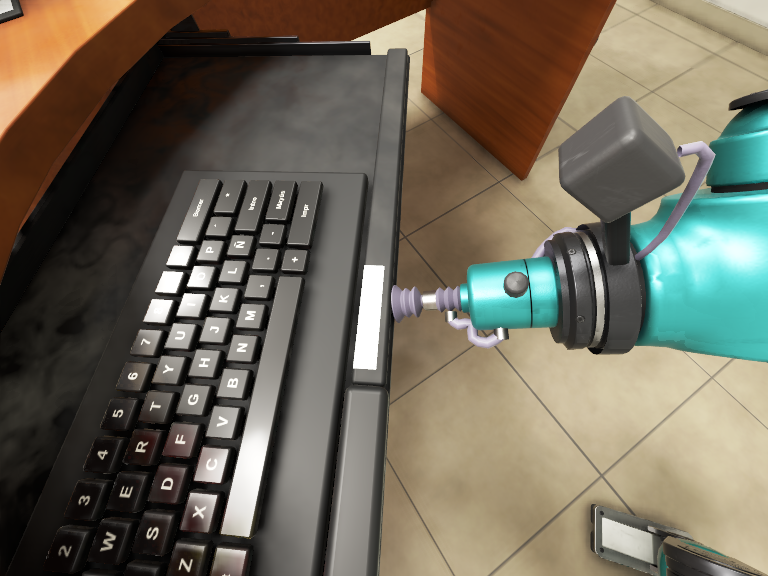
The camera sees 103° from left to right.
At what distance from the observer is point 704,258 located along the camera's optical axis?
4.99 inches

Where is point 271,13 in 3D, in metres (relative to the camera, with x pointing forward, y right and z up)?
(0.797, -0.291, 0.711)

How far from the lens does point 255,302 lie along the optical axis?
0.192 meters

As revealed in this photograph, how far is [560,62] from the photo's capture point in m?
0.764

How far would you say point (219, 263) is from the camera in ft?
0.653

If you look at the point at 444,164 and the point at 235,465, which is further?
the point at 444,164

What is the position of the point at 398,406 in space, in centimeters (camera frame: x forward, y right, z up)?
(79.8, 3.8, -30.7)

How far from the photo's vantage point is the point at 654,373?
2.625 ft

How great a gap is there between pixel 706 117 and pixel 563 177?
1.687 m

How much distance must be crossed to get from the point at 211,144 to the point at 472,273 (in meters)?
0.253

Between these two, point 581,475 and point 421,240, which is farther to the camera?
point 421,240

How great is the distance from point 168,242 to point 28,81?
0.112 meters

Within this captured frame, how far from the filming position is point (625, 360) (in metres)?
0.817

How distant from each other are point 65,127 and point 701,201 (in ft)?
1.125

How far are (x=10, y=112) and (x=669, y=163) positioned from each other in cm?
30.2

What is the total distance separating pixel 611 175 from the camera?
87mm

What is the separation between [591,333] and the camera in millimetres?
149

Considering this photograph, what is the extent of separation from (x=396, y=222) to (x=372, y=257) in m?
0.034

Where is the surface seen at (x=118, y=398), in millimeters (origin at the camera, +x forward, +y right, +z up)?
(164, -142, -59)

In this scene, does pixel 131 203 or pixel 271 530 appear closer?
pixel 271 530

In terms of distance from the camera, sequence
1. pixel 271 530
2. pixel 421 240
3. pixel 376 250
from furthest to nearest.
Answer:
pixel 421 240 > pixel 376 250 > pixel 271 530

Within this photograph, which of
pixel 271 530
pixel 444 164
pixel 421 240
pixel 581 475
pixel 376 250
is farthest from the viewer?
pixel 444 164

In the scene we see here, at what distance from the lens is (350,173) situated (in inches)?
9.14
